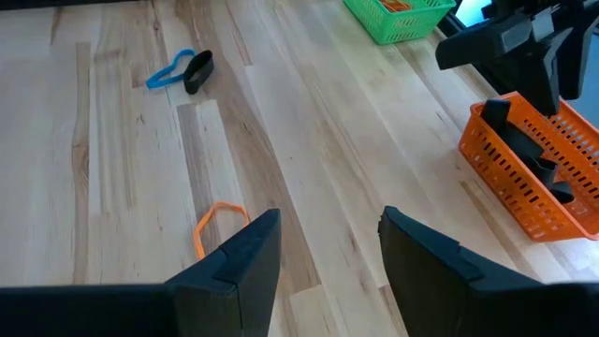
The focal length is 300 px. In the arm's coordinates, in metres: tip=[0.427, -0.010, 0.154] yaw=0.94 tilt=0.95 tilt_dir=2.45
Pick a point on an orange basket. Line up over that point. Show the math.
Orange basket: pixel (554, 221)
Where the gripper would land: (302, 303)
Error right in the picture ~ 0.217 m
Error up in the picture ~ 0.063 m
Picture right, in the arm's axes = (cos(yaw), sin(yaw)) = (cos(0.94), sin(0.94)) = (0.590, 0.808)
Picture up, in the arm's axes = (-sin(yaw), cos(yaw)) = (-0.808, 0.590)
Move = error right * picture right + error up * picture up = 0.217 * (0.590, 0.808) + 0.063 * (-0.808, 0.590) = (0.077, 0.213) m
New position = tip + move = (0.427, -0.010) + (0.077, 0.213) = (0.504, 0.203) m
Distance to move = sqrt(0.077**2 + 0.213**2) = 0.226 m
Lined up to begin with (within 0.02 m)? 0.226 >= 0.02, so no
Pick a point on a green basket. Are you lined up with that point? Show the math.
Green basket: pixel (391, 27)
Where the gripper would land: (302, 303)
Error right in the picture ~ 0.116 m
Error up in the picture ~ 0.342 m
Picture right, in the arm's axes = (cos(yaw), sin(yaw)) = (cos(0.94), sin(0.94)) = (0.590, 0.808)
Picture up, in the arm's axes = (-sin(yaw), cos(yaw)) = (-0.808, 0.590)
Move = error right * picture right + error up * picture up = 0.116 * (0.590, 0.808) + 0.342 * (-0.808, 0.590) = (-0.208, 0.296) m
New position = tip + move = (0.427, -0.010) + (-0.208, 0.296) = (0.219, 0.286) m
Distance to move = sqrt((-0.208)**2 + 0.296**2) = 0.362 m
Lined up (within 0.02 m)? 0.362 >= 0.02, so no
